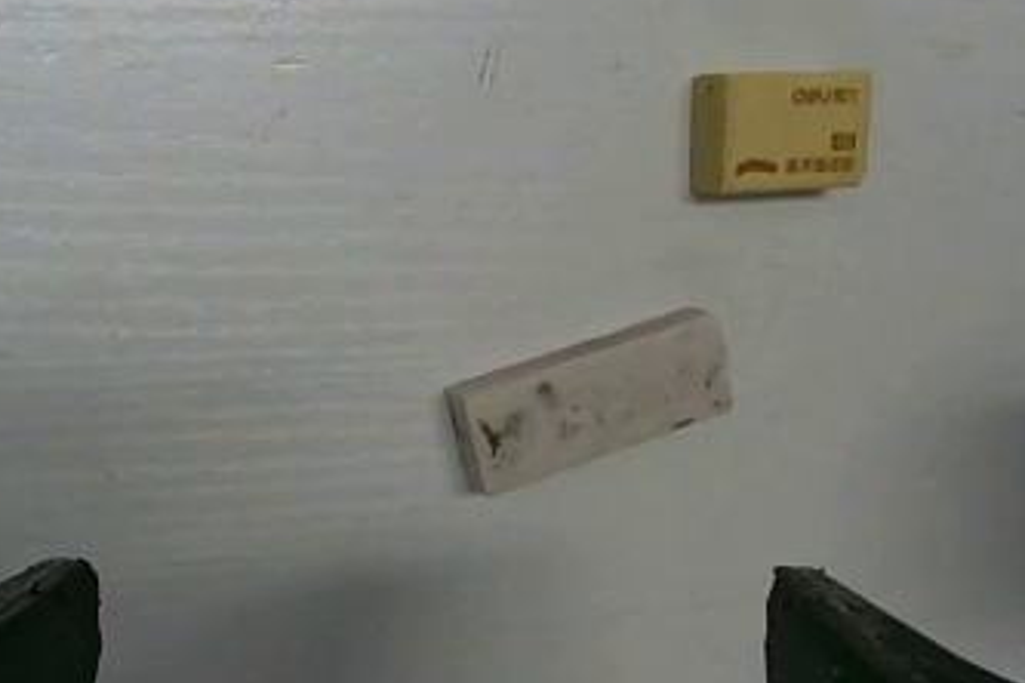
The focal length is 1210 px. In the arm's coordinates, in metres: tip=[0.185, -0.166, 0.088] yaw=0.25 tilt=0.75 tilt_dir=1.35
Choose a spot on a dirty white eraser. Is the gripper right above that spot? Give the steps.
Dirty white eraser: pixel (564, 410)
Spot straight below the gripper: (275, 457)
Error right in the image ≈ 0.052 m
Error up in the image ≈ 0.007 m
Image right, in the arm's axes = (cos(yaw), sin(yaw)) = (cos(0.25), sin(0.25)) = (0.969, 0.247)
Image up, in the arm's axes = (-sin(yaw), cos(yaw)) = (-0.247, 0.969)
Move = error right * image right + error up * image up = 0.052 * (0.969, 0.247) + 0.007 * (-0.247, 0.969) = (0.049, 0.020) m
New position = tip + move = (0.185, -0.166) + (0.049, 0.020) = (0.234, -0.146) m
Distance to move = sqrt(0.049^2 + 0.020^2) = 0.053 m
Lined up (within 0.02 m)? 0.053 >= 0.02, so no
